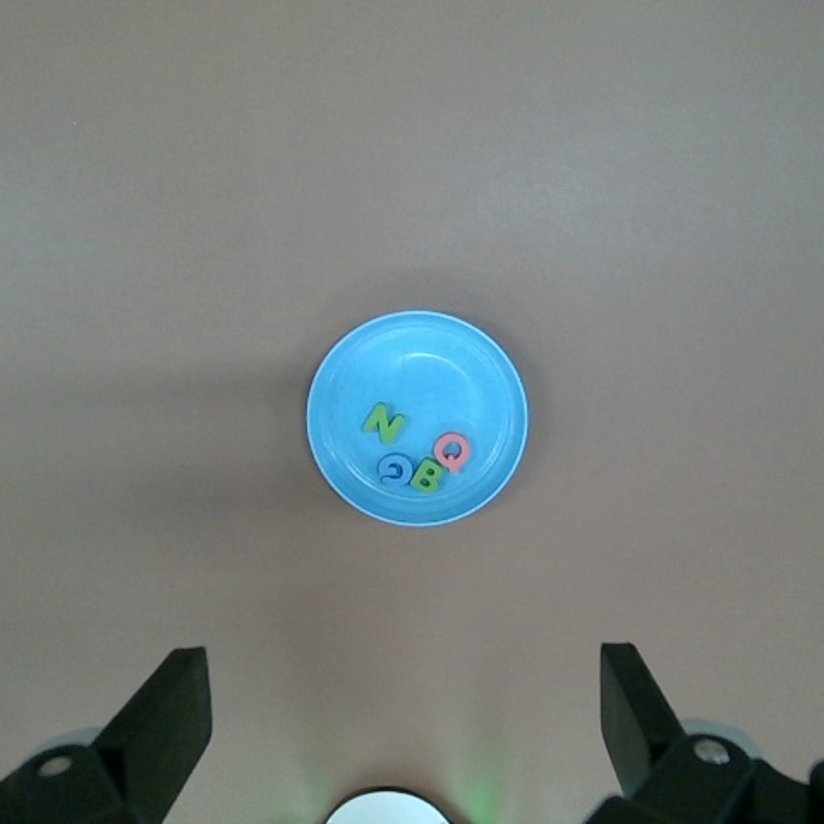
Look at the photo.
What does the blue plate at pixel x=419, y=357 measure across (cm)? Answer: around 19.9 cm
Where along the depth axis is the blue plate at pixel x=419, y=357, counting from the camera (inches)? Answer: around 23.8 in
